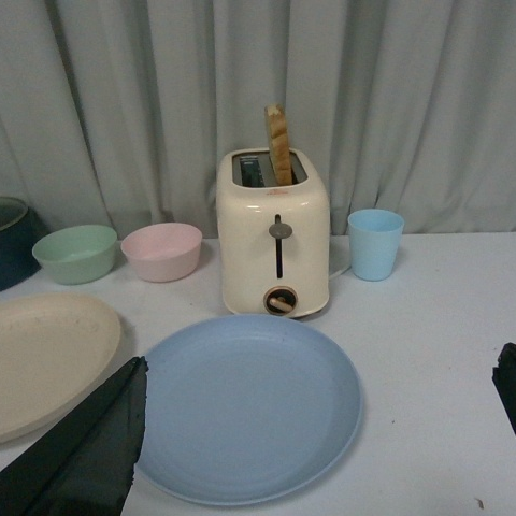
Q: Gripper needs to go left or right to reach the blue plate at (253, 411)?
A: Left.
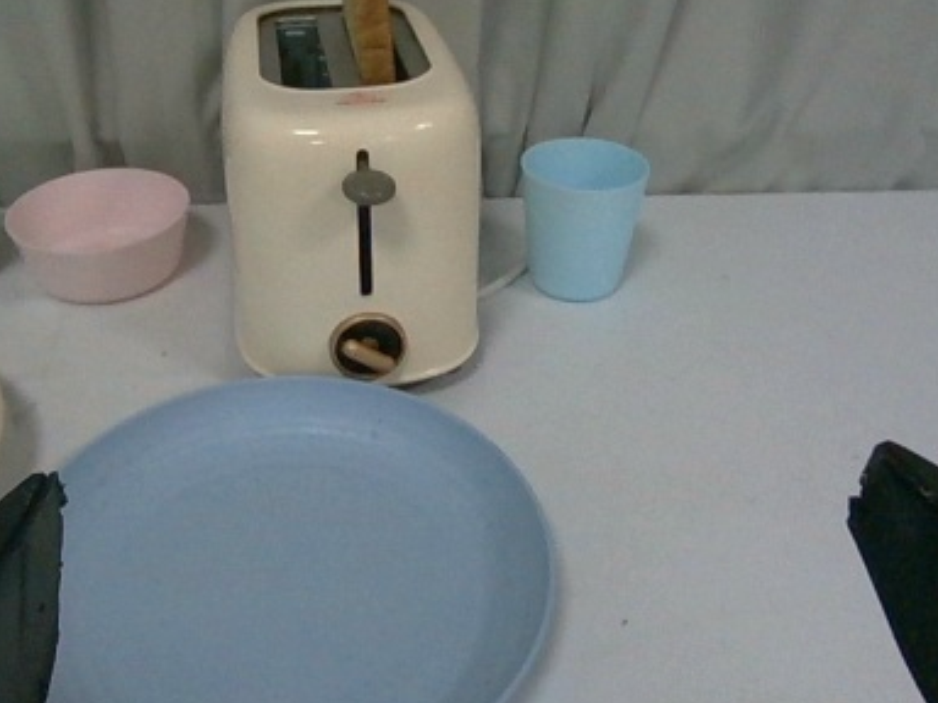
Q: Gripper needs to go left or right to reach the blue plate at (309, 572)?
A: Left.
